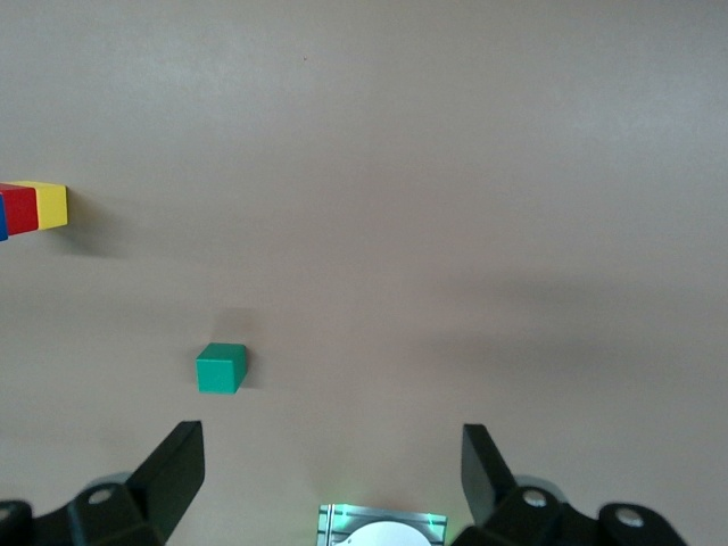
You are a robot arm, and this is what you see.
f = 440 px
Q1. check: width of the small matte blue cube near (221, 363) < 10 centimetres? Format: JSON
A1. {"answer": true}

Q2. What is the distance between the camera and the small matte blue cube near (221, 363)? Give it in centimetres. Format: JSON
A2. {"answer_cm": 55.7}

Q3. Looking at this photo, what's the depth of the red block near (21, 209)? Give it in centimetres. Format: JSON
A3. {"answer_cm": 48.3}

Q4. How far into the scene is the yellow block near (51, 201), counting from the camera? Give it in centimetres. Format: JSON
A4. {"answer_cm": 52.9}

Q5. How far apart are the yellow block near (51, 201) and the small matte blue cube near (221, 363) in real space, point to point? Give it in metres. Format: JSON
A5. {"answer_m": 0.283}

